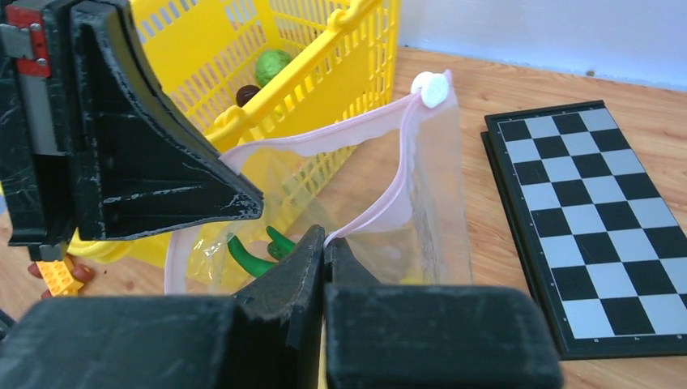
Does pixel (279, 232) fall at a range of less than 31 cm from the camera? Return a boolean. False
